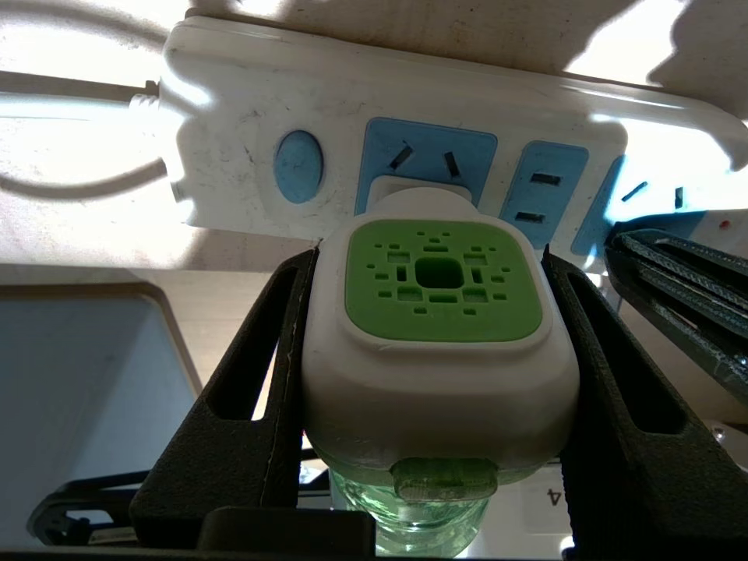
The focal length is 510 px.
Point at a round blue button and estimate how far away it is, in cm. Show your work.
Position in the image: (300, 153)
Endpoints: (298, 130), (298, 203)
Apparent size = 203 - 130 = 73 px
Actual size ≈ 2.2 cm
Distance from the camera = focal length * actual size / apparent size = 510 * 2.2 / 73 = 15.4 cm
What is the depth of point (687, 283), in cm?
14.8
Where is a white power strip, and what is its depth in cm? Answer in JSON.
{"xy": [562, 149], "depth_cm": 14.2}
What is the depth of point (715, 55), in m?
0.154
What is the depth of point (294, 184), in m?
0.147
